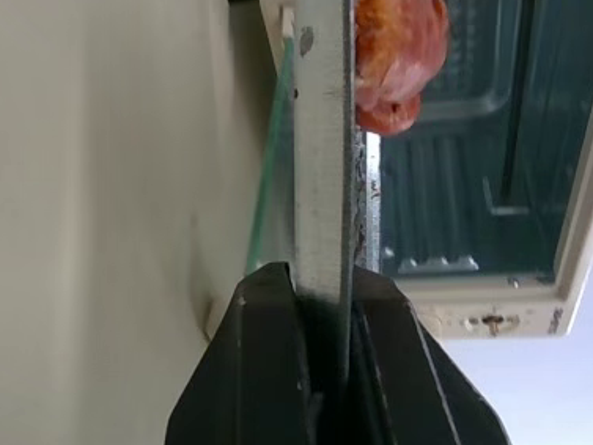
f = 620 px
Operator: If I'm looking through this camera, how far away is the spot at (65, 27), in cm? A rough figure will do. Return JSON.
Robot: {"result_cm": 15}
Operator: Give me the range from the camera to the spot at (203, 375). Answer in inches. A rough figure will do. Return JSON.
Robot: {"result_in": 3}
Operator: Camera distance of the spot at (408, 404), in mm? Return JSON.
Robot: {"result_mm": 63}
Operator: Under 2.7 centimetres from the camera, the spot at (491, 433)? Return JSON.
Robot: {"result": false}
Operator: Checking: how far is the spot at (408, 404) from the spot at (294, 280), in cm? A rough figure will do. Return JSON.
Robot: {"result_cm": 2}
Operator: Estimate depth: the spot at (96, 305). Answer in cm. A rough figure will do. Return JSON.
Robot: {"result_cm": 17}
